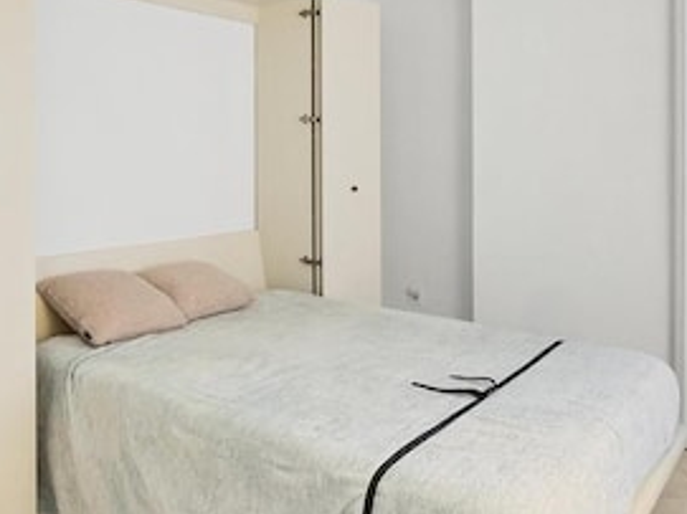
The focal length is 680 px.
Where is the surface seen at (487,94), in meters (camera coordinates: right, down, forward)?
(0.83, -0.97, 3.91)

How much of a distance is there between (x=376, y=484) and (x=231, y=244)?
217 cm

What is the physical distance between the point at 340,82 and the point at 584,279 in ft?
5.54

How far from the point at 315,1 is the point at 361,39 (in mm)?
396

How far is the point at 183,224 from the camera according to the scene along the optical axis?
3.50 meters

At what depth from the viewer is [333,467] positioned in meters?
1.88

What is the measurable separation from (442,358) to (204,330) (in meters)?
0.99

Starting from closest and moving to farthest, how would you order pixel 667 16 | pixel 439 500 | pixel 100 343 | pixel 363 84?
pixel 439 500
pixel 100 343
pixel 667 16
pixel 363 84

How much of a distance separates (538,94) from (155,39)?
2.10 m

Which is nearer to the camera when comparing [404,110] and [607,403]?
[607,403]

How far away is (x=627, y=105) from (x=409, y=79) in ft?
4.69

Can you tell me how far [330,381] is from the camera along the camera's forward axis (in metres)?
2.37

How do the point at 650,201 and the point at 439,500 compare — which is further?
the point at 650,201

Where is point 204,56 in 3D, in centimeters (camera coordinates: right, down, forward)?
(-76, -109, 349)

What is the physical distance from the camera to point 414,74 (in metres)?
4.39

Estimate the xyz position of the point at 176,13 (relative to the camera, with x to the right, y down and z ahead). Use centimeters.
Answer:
(-87, -126, 329)

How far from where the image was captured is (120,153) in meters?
3.14

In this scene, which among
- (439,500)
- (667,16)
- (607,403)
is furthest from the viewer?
(667,16)

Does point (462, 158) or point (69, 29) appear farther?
point (462, 158)

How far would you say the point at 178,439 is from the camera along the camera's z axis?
2143 mm

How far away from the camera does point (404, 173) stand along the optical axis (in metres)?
4.54

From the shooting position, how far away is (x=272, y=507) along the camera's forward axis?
1.96 meters

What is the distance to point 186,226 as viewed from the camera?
3515 millimetres
